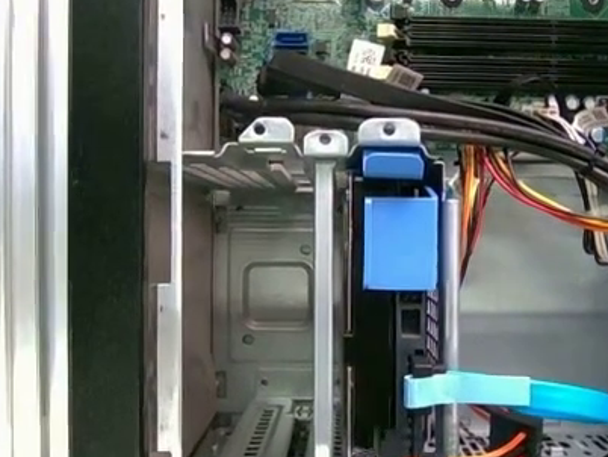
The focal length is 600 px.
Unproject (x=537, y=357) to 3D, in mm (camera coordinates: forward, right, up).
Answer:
(317, 128, -71)

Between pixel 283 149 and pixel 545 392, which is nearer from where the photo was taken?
pixel 545 392

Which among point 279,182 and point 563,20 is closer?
point 279,182

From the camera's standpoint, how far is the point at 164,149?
16.1cm

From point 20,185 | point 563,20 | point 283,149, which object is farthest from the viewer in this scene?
point 20,185

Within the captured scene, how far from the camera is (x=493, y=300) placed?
31.9 centimetres

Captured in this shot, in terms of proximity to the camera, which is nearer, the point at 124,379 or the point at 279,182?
the point at 124,379

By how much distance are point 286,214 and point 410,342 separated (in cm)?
16.2

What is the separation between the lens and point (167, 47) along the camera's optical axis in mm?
161

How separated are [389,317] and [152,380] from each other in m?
0.066

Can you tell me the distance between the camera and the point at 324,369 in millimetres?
171

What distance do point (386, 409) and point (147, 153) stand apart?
0.096 meters

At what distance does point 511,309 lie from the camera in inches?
12.52

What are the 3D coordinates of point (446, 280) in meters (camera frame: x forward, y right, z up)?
(0.175, 0.043, -0.016)

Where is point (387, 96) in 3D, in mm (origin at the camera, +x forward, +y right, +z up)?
(238, 34, 53)

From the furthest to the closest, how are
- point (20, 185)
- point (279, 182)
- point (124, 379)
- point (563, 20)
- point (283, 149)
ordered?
point (20, 185)
point (563, 20)
point (279, 182)
point (283, 149)
point (124, 379)

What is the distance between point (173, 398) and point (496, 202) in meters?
0.221

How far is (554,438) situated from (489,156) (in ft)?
0.525

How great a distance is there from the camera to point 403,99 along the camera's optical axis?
0.237m

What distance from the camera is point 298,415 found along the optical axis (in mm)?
298

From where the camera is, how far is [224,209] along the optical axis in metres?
0.326

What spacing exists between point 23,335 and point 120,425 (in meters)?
0.208

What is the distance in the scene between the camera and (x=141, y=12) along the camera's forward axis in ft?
0.511
